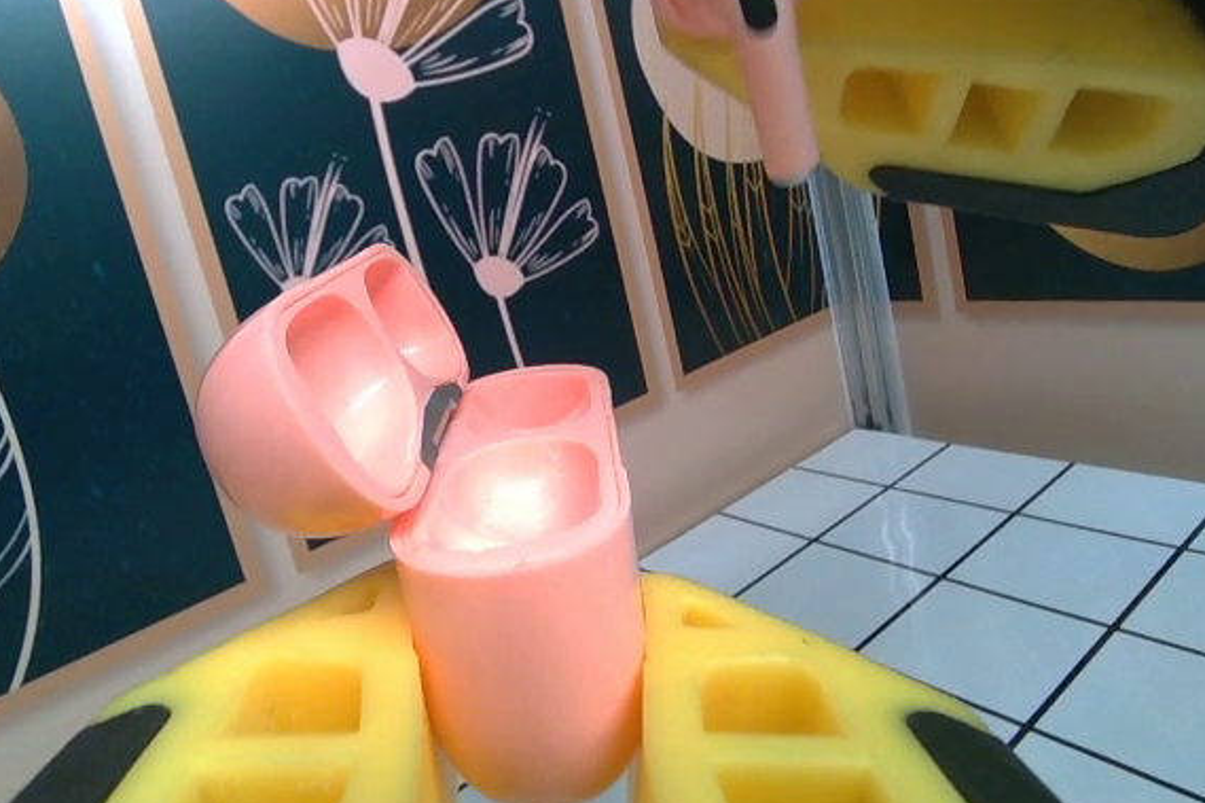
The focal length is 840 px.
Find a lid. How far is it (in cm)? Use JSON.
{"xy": [322, 422], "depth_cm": 6.6}
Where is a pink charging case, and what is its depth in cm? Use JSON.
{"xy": [519, 687], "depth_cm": 6.7}
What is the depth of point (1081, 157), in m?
0.098
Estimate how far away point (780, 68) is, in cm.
8.4
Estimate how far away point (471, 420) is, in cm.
9.0
